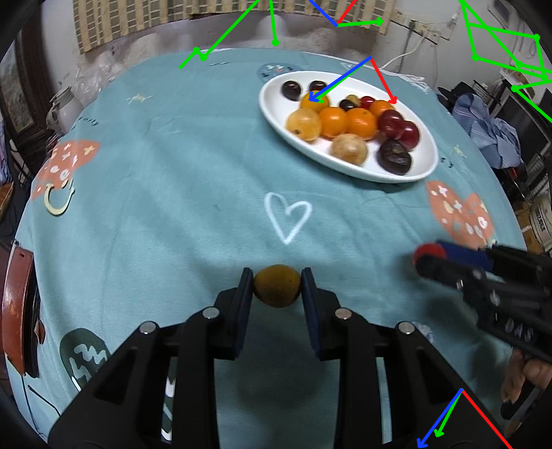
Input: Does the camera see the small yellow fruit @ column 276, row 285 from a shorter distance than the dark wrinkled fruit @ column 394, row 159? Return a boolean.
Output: True
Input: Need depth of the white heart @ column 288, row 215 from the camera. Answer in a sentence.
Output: It's roughly 18.5 cm from the lens.
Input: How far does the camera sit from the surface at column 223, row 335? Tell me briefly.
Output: Close to 7.0 cm.
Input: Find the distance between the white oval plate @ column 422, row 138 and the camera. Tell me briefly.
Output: 24.6 cm.
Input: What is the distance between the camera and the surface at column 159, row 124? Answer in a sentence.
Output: The depth is 23.2 cm.
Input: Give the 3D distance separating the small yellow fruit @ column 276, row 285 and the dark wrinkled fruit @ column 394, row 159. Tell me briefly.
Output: Straight line: 19.4 cm.
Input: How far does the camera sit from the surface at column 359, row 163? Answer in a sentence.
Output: The depth is 20.1 cm.
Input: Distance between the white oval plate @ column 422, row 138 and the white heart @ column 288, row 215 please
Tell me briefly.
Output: Around 24.9 cm.
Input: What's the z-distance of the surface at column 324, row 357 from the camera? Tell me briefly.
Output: Depth: 6.5 cm.
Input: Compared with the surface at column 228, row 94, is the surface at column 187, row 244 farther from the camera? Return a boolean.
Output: False
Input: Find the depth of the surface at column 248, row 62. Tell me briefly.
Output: Looks like 35.0 cm.
